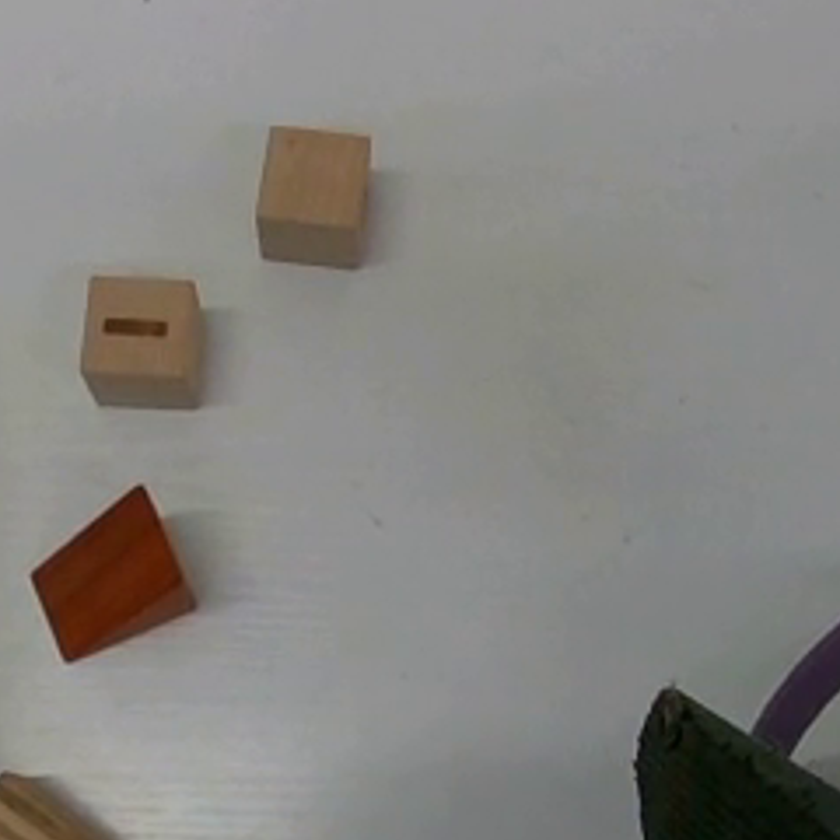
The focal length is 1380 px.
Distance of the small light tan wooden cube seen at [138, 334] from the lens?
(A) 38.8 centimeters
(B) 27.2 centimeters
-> A
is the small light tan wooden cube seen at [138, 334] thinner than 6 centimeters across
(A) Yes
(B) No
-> A
